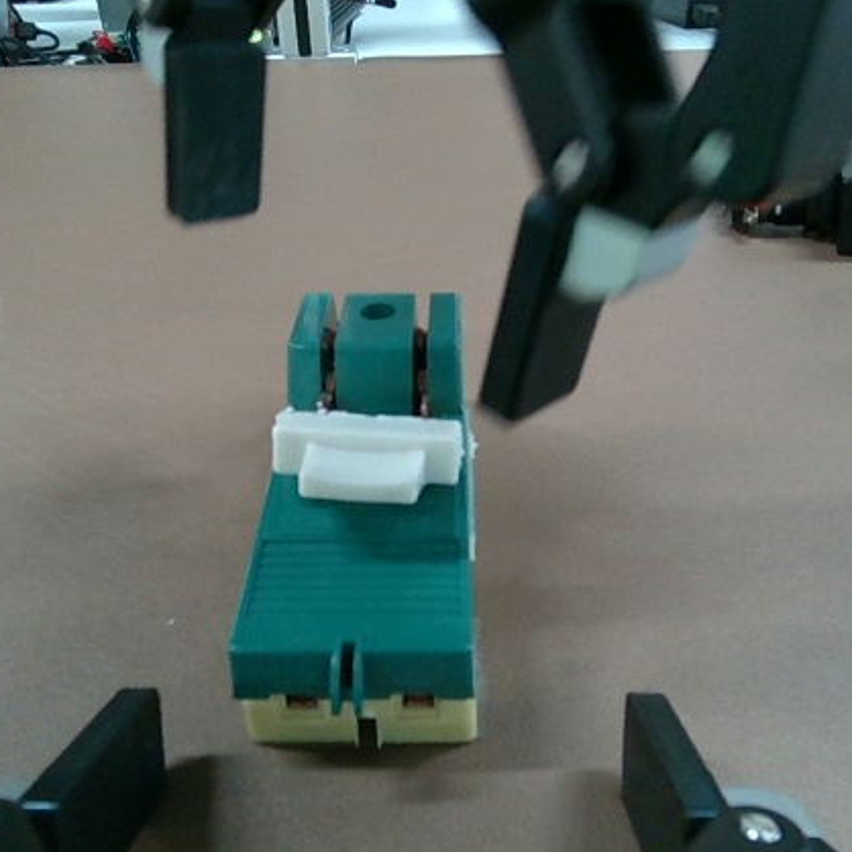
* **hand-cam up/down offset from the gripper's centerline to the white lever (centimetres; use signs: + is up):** 6.1
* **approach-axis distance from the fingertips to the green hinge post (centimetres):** 2.7
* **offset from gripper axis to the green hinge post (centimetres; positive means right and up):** (-0.5, 8.2)
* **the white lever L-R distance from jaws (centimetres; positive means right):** -0.4
